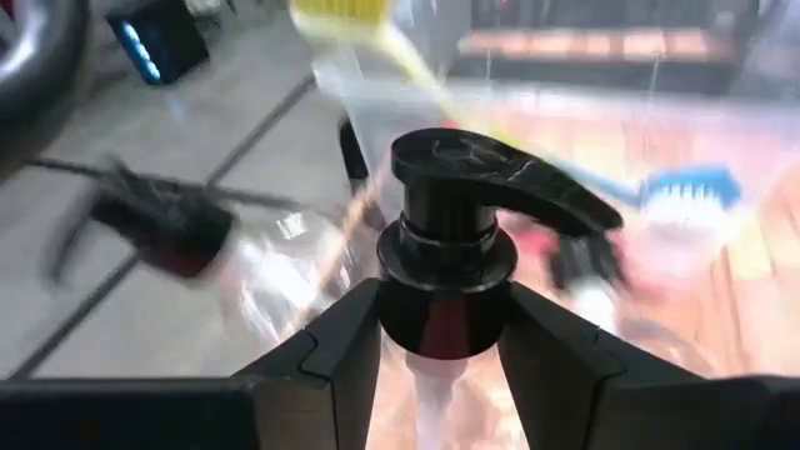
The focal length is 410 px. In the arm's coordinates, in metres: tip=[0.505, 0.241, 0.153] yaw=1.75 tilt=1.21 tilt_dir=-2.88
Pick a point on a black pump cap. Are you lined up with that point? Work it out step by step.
Black pump cap: pixel (493, 181)
Where the gripper would land if it went straight down: (440, 299)
Offset right in the picture ≈ 0.016 m
Offset up in the picture ≈ -0.008 m (measured in the arm's xy plane; from this camera angle, the point appears above the landing spot)
Picture right, in the arm's axes = (cos(yaw), sin(yaw)) = (cos(1.75), sin(1.75)) = (-0.178, 0.984)
Picture up, in the arm's axes = (-sin(yaw), cos(yaw)) = (-0.984, -0.178)
Move = offset right × picture right + offset up × picture up = 0.016 × (-0.178, 0.984) + (-0.008) × (-0.984, -0.178) = (0.005, 0.017) m
Goal = tip + move = (0.505, 0.241) + (0.005, 0.017) = (0.510, 0.258) m
Distance to move = √(0.005² + 0.017²) = 0.018 m
Lined up (within 0.02 m)? 0.018 < 0.02, so yes
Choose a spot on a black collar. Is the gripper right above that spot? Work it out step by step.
Black collar: pixel (440, 311)
Where the gripper would land if it went straight down: (440, 299)
Offset right in the picture ≈ 0.001 m
Offset up in the picture ≈ -0.017 m
Picture right, in the arm's axes = (cos(yaw), sin(yaw)) = (cos(1.75), sin(1.75)) = (-0.178, 0.984)
Picture up, in the arm's axes = (-sin(yaw), cos(yaw)) = (-0.984, -0.178)
Move = offset right × picture right + offset up × picture up = 0.001 × (-0.178, 0.984) + (-0.017) × (-0.984, -0.178) = (0.017, 0.004) m
Goal = tip + move = (0.505, 0.241) + (0.017, 0.004) = (0.522, 0.245) m
Distance to move = √(0.017² + 0.004²) = 0.017 m
Lined up (within 0.02 m)? 0.017 < 0.02, so yes
